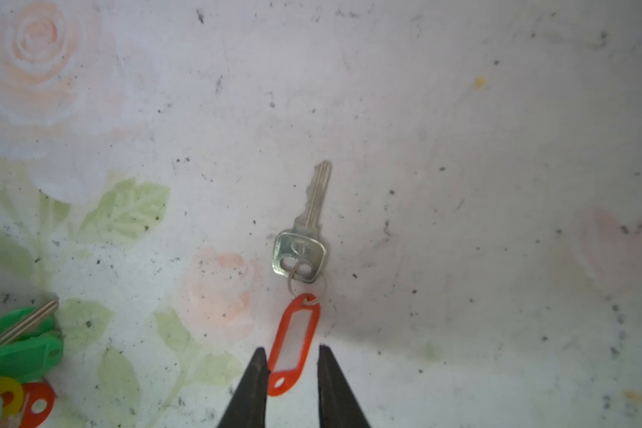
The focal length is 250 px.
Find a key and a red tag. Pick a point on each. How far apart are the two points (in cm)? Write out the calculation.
Key: at (300, 246), depth ≈ 11.9 cm
Red tag: at (282, 379), depth ≈ 12.4 cm
Difference across the image ≈ 6.2 cm
Depth difference = 12.4 − 11.9 = 0.5 cm
Straight-line distance = √(difference across the image² + depth difference²) = √(6.2² + 0.5²) = 6.2 cm
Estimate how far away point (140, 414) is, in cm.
13.7
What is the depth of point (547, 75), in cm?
10.2
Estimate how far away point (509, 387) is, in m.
0.113
